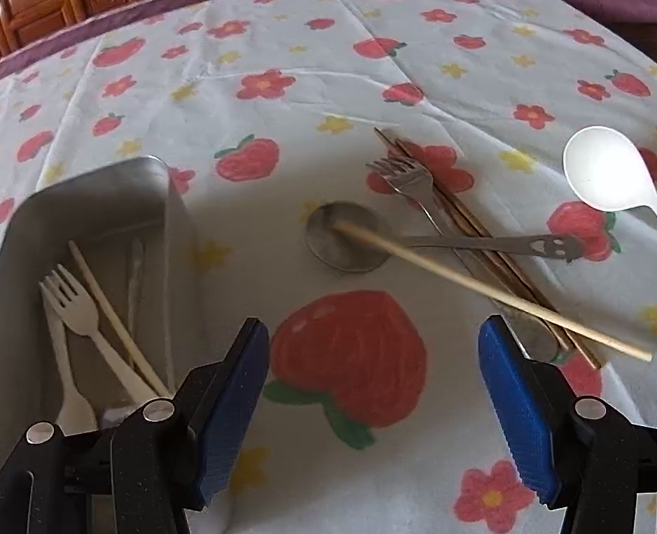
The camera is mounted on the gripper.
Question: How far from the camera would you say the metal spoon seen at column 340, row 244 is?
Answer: 25.3 centimeters

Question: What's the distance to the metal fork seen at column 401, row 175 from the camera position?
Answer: 25.9 centimeters

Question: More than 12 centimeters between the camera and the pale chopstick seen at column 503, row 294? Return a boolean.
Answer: true

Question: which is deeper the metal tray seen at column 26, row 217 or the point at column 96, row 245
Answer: the point at column 96, row 245

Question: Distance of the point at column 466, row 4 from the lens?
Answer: 45.8 centimeters

